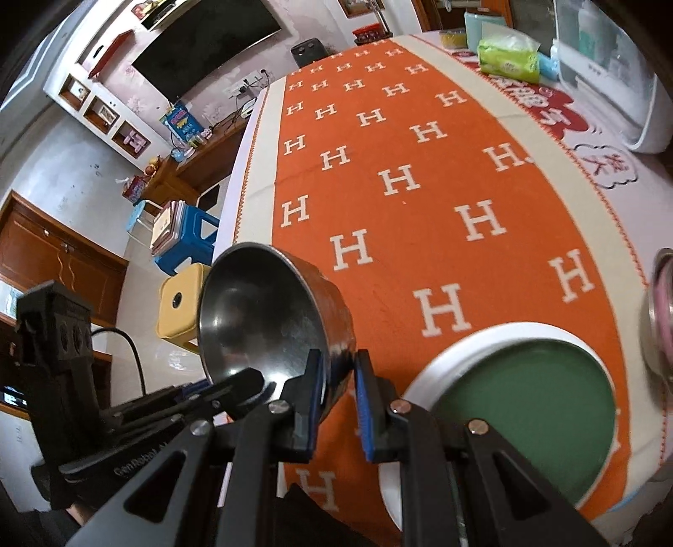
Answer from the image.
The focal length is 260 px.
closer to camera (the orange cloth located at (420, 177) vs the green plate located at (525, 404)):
green plate
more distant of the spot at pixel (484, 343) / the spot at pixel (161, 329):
spot at pixel (161, 329)
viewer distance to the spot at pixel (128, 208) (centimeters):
255.4
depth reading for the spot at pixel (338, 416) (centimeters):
22.6
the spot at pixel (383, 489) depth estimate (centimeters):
16.6
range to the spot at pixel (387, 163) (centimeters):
31.3
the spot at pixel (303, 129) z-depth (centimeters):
42.9
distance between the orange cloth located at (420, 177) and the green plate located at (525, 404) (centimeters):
27.0
